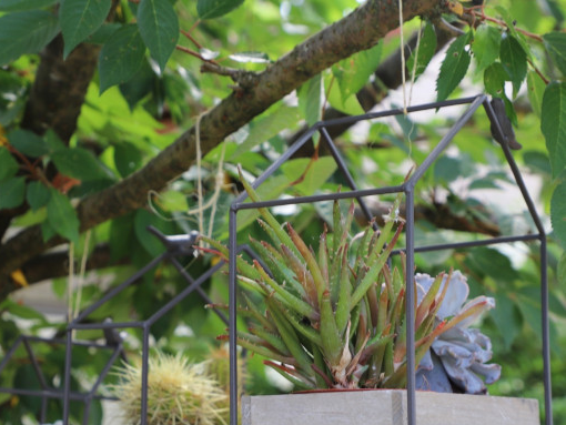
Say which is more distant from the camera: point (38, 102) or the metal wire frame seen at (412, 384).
point (38, 102)
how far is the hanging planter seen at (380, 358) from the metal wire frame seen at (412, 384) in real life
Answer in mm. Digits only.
65
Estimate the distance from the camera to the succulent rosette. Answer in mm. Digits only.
745
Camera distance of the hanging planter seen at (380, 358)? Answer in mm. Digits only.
674
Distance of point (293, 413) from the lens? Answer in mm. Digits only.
650
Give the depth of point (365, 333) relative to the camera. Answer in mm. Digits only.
672
